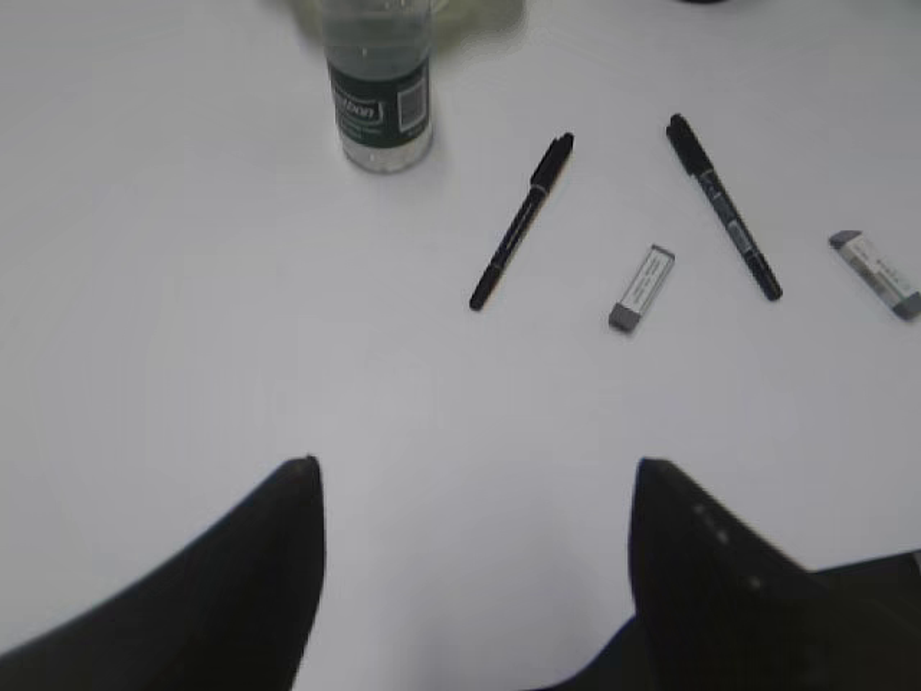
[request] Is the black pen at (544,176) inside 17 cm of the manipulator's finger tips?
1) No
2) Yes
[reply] 1
